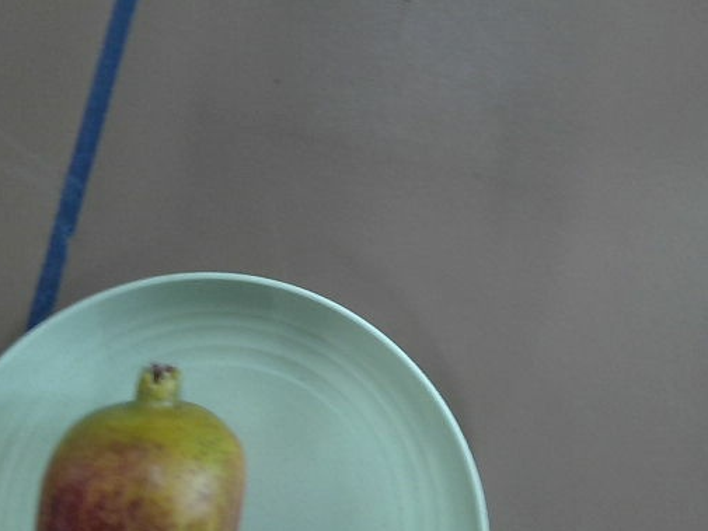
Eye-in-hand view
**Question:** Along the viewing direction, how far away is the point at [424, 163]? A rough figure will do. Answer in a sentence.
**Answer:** Judging by eye, the point at [424, 163] is 30 cm from the camera.

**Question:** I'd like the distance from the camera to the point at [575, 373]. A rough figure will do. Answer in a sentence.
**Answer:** The camera's distance to the point at [575, 373] comes out to 29 cm.

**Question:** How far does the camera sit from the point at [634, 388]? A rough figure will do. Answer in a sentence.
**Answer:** Judging by eye, the point at [634, 388] is 29 cm from the camera.

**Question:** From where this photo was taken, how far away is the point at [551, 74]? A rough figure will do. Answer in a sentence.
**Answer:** From where the picture was taken, the point at [551, 74] is about 30 cm away.

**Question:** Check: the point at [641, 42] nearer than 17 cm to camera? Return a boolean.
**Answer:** false

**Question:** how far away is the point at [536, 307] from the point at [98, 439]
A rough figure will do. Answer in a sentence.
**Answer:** The direct distance between the point at [98, 439] and the point at [536, 307] works out to 19 cm.

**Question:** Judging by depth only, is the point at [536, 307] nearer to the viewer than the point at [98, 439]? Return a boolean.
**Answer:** false

